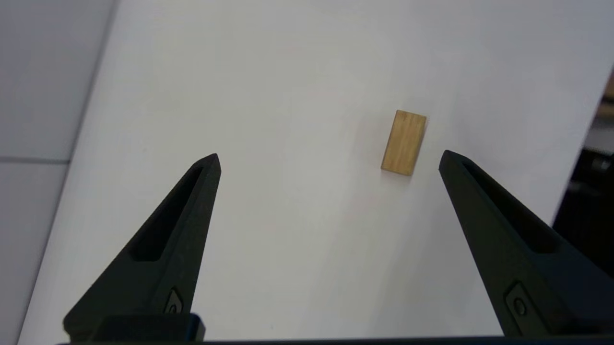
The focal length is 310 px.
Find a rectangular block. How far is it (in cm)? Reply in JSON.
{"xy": [403, 142], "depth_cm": 29.4}
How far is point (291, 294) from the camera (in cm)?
35.1
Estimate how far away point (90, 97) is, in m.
0.411
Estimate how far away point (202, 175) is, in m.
0.105
